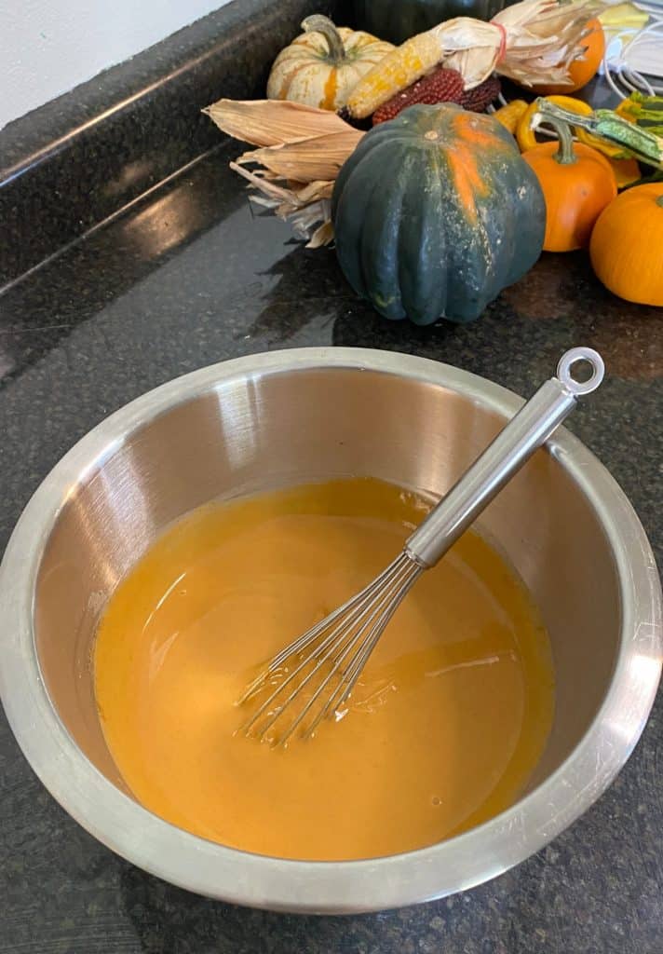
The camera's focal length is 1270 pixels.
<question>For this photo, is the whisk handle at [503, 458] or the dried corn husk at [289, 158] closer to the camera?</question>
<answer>That's the whisk handle.</answer>
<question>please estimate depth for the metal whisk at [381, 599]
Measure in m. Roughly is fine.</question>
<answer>Maybe 0.56 m.</answer>
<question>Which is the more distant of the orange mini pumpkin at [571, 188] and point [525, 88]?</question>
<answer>Point [525, 88] is farther.</answer>
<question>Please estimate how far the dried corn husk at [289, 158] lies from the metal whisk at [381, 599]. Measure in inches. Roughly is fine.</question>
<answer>Just about 12 in.</answer>
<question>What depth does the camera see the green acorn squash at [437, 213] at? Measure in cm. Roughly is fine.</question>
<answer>Maybe 64 cm.</answer>
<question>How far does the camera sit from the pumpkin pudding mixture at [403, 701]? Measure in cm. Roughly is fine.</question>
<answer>Around 55 cm.</answer>
